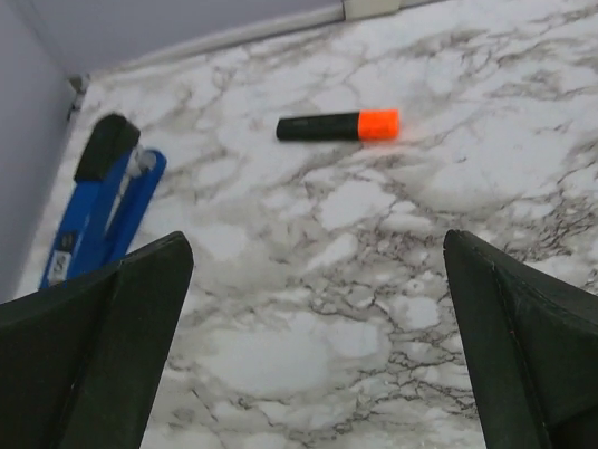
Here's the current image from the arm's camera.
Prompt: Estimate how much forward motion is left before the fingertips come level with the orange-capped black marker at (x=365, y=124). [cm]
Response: 18.9 centimetres

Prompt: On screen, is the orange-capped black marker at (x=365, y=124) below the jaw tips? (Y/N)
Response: N

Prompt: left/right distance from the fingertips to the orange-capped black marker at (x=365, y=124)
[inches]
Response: 1.2 inches to the right

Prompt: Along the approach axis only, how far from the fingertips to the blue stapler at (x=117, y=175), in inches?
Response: 5.6 inches

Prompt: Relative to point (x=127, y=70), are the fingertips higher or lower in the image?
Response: lower

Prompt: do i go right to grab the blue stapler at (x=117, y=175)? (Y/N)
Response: N

